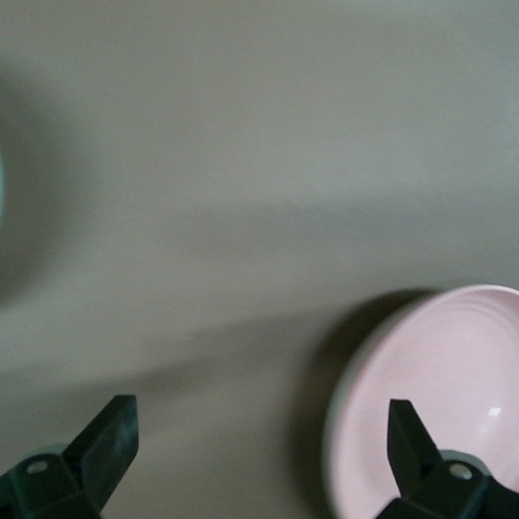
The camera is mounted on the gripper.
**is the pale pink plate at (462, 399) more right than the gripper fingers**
Yes.

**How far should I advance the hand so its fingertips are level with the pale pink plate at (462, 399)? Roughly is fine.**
Still 5 inches.

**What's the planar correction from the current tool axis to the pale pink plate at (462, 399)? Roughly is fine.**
Go 5 inches to the right and 2 inches down.

